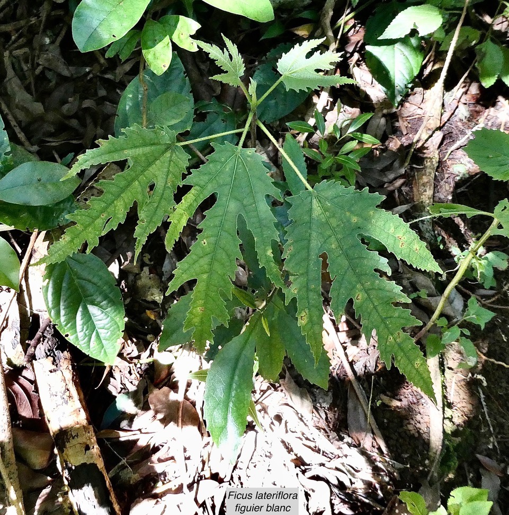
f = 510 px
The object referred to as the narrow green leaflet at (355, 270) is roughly 6.4 inches long.
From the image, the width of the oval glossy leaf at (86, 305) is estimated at 2.6 inches.
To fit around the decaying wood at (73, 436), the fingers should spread 1.4 inches.
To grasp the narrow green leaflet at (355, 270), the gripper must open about 3.6 inches.
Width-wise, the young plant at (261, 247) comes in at 11.0 inches.
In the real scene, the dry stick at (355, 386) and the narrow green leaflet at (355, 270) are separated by 8.1 inches, point to point.
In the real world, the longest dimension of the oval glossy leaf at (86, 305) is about 4.1 inches.
